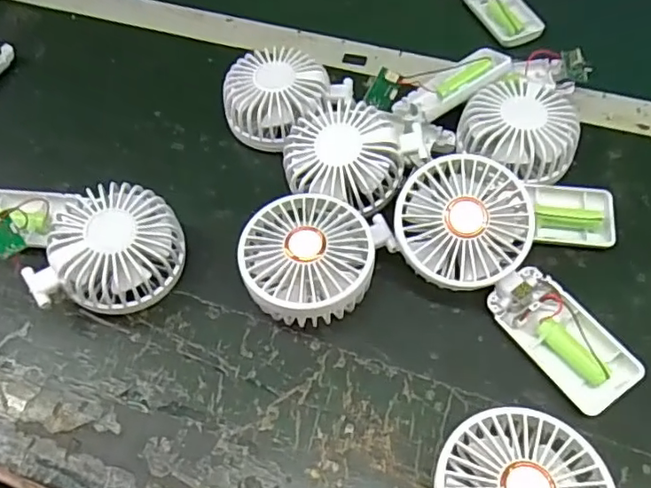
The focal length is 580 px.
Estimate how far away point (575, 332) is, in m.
0.355
